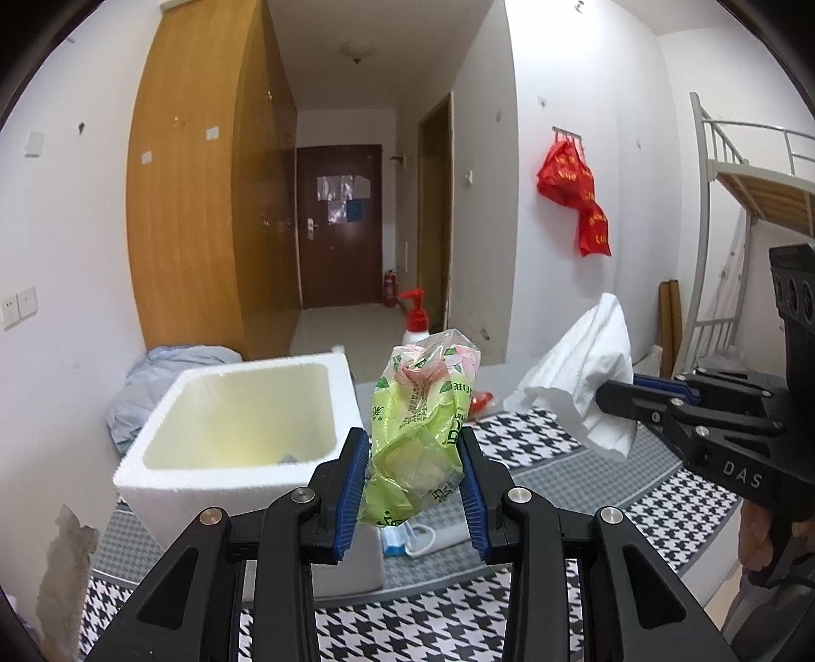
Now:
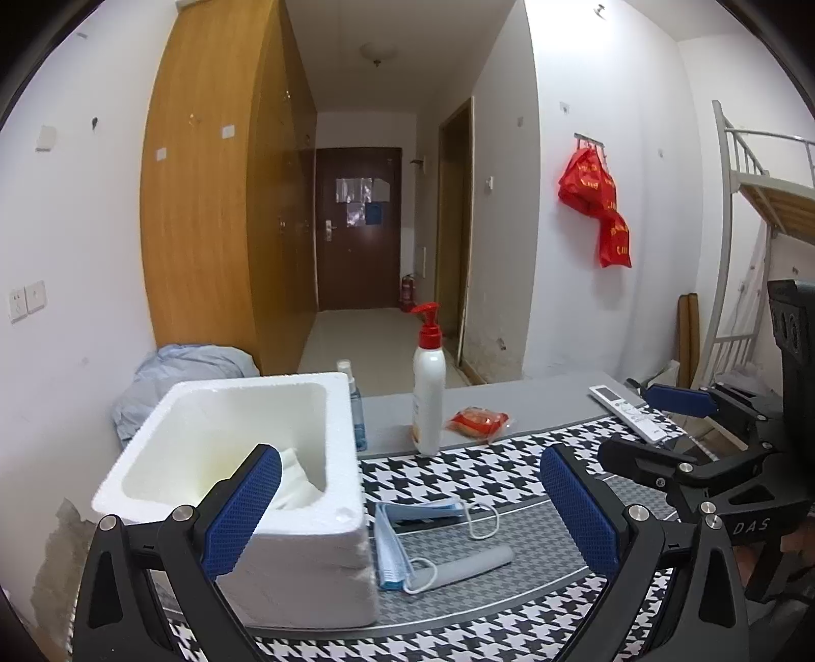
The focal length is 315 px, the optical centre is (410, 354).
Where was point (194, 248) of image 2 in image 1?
[181, 250]
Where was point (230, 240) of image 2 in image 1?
[216, 241]
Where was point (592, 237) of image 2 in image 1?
[571, 227]
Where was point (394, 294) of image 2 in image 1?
[376, 289]
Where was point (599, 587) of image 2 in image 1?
hidden
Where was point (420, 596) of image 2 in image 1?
[421, 559]
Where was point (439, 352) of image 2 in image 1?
[426, 335]
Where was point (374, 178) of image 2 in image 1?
[355, 175]
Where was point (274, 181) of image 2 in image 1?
[257, 181]
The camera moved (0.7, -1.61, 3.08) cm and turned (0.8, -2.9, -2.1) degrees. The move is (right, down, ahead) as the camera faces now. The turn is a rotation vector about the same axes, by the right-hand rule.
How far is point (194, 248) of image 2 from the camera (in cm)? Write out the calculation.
In image 1: (181, 250)
Lens distortion: too large to triangulate
Estimated depth ≈ 109.0 cm
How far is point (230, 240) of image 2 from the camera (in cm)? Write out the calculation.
In image 1: (216, 241)
Lens distortion: too large to triangulate
Estimated depth ≈ 112.0 cm
